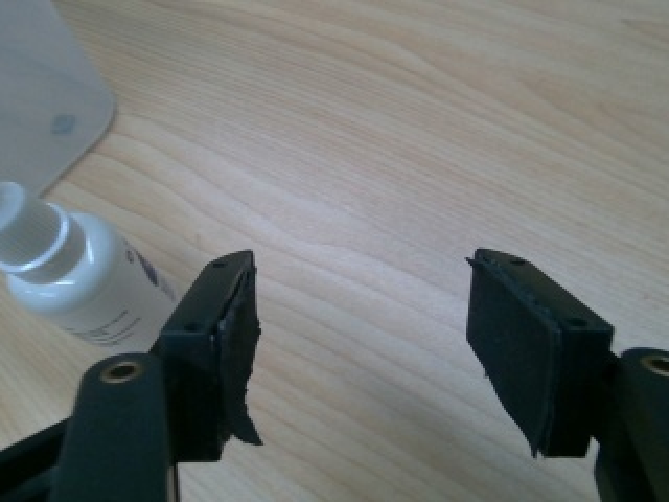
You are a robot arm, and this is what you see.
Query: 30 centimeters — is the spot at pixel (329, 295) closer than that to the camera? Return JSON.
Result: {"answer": true}
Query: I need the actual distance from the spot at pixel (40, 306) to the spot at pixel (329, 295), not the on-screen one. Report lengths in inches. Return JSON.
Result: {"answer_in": 3.4}
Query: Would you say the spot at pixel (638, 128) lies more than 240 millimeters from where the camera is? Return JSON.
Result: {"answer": false}
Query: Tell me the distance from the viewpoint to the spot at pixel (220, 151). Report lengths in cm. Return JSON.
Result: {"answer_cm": 20.0}
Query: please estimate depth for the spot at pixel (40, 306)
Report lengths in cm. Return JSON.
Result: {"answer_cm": 11.4}
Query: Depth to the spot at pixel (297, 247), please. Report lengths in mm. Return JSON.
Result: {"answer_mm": 171}
